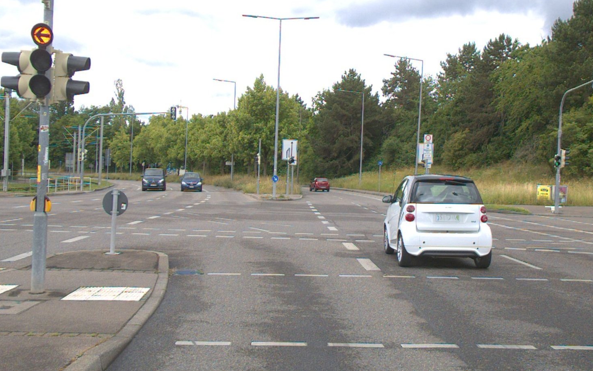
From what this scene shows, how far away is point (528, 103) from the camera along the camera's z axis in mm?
61038

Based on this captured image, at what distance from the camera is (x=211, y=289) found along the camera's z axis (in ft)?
28.9

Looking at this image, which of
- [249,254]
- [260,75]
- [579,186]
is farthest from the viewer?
[260,75]

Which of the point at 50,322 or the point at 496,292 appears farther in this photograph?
the point at 496,292

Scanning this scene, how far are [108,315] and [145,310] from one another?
0.47 meters

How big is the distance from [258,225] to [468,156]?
53.3 m

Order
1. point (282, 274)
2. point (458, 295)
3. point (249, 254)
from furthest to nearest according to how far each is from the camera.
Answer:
point (249, 254), point (282, 274), point (458, 295)

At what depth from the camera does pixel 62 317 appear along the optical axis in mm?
6891

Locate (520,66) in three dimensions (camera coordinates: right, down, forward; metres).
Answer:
(20.56, -10.42, 59.59)

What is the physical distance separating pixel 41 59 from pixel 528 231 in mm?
16287

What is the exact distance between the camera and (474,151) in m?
71.6

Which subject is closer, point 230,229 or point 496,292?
point 496,292

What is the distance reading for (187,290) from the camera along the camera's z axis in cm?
863

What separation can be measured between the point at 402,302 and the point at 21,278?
17.1 feet

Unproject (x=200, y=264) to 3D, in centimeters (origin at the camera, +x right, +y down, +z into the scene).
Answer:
(-161, 126, 1110)

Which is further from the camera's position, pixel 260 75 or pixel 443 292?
pixel 260 75

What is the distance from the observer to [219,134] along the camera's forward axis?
7853 centimetres

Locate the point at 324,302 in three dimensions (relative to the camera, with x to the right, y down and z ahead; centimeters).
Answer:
(34, 135, 797)

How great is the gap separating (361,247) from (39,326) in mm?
8645

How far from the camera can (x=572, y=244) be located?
15.8m

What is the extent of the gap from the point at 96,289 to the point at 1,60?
115 inches

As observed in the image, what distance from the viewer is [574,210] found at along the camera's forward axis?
111ft

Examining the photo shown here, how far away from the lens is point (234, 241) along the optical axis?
14.9 m
